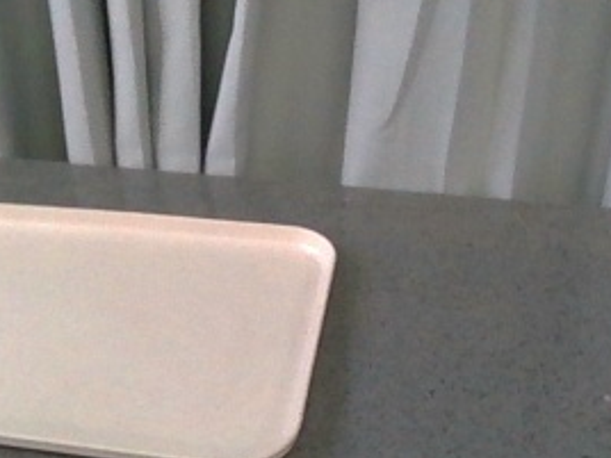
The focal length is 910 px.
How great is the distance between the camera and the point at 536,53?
2.020ft

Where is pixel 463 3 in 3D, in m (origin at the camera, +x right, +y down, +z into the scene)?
(0.100, -0.143, 0.589)

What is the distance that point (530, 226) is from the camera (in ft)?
2.134

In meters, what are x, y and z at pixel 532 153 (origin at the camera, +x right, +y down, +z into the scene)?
(0.163, -0.054, 0.663)

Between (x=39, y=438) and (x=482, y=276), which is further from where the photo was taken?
(x=482, y=276)

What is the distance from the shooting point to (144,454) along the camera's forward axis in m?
0.429

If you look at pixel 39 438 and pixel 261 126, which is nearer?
pixel 39 438

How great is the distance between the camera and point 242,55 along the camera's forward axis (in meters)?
0.647

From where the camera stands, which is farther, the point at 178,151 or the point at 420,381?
the point at 178,151

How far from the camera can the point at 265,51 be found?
0.658m

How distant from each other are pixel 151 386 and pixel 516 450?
0.630 ft

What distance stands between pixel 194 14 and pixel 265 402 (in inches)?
11.75

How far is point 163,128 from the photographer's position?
697 millimetres

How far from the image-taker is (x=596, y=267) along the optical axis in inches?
23.68

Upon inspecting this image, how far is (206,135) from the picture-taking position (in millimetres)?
707

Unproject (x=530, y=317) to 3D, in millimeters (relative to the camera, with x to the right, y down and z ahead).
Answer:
(135, 54, 549)

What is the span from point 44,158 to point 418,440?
17.43 inches

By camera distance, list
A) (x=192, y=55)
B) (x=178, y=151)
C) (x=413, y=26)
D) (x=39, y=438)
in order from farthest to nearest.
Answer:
(x=178, y=151) → (x=192, y=55) → (x=413, y=26) → (x=39, y=438)

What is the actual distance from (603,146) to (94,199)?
371 millimetres

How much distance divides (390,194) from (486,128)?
0.282ft

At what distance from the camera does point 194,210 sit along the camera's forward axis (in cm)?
66.2

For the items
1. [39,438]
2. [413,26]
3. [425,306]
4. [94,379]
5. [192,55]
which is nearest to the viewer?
[39,438]

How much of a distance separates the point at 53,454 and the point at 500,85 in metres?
0.387
